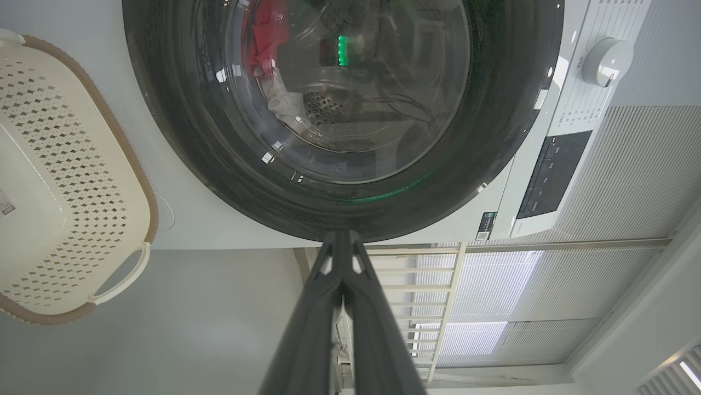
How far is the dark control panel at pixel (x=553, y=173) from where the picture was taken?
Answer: 41.1 centimetres.
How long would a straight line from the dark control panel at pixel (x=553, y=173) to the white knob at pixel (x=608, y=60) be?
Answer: 16.9 centimetres.
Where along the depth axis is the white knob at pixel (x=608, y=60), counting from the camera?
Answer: 30.5 centimetres.
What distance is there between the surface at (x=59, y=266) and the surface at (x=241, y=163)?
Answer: 29.5 centimetres.
